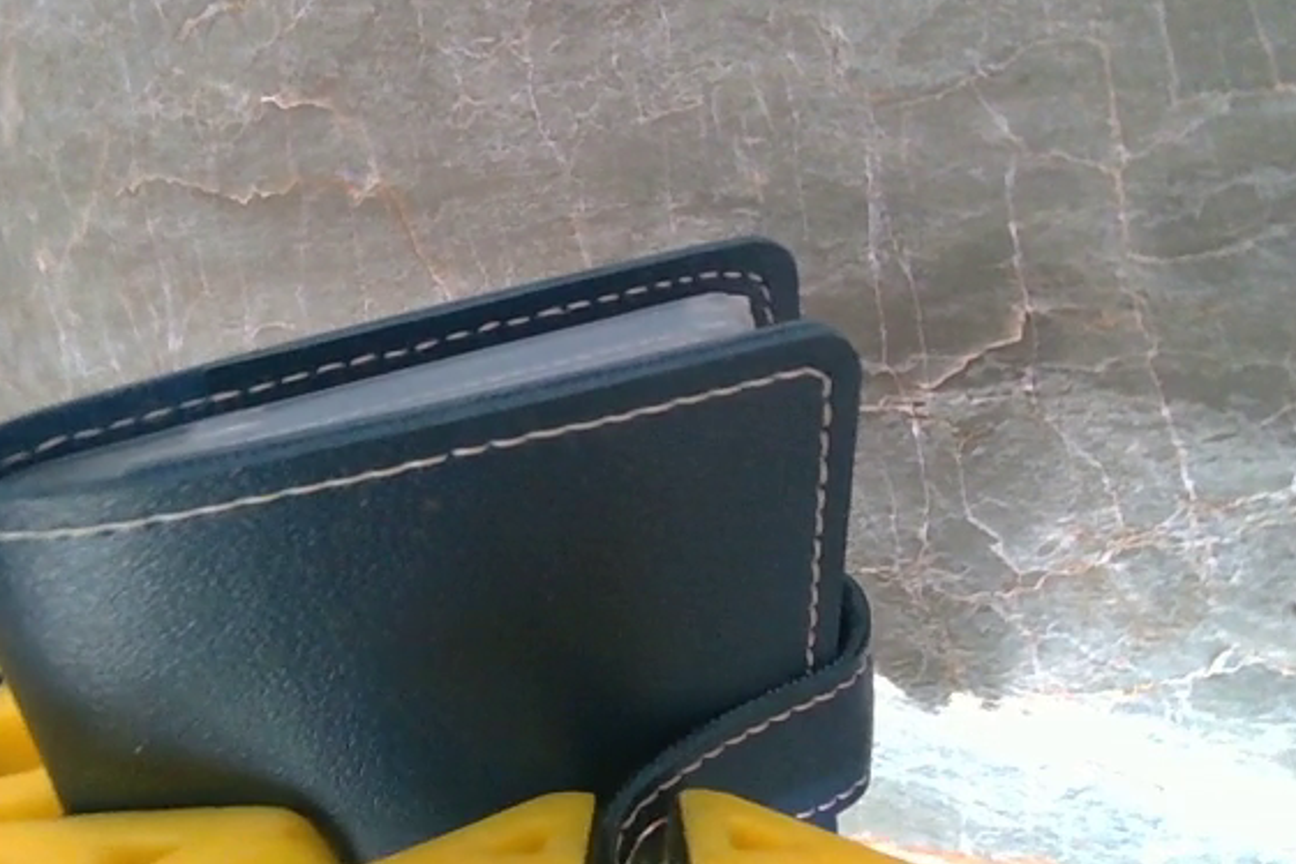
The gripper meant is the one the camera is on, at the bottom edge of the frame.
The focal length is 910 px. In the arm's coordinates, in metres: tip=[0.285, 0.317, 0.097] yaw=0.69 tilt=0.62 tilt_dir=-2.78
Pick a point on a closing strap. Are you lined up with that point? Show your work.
Closing strap: pixel (781, 742)
Spot straight below the gripper: (897, 593)
Error right in the picture ≈ 0.011 m, after correcting for the viewing angle (in raw pixels, the point is left of the landing spot)
Error up in the picture ≈ 0.008 m, after correcting for the viewing angle (in raw pixels, the point is below the landing spot)
Picture right, in the arm's axes = (cos(yaw), sin(yaw)) = (cos(0.69), sin(0.69)) = (0.771, 0.637)
Picture up, in the arm's axes = (-sin(yaw), cos(yaw)) = (-0.637, 0.771)
Move = error right · picture right + error up · picture up = 0.011 · (0.771, 0.637) + 0.008 · (-0.637, 0.771) = (0.003, 0.013) m
Target = tip + move = (0.285, 0.317) + (0.003, 0.013) = (0.288, 0.330) m
Distance to move = √(0.003² + 0.013²) = 0.013 m
Lined up (within 0.02 m)? 0.013 < 0.02, so yes
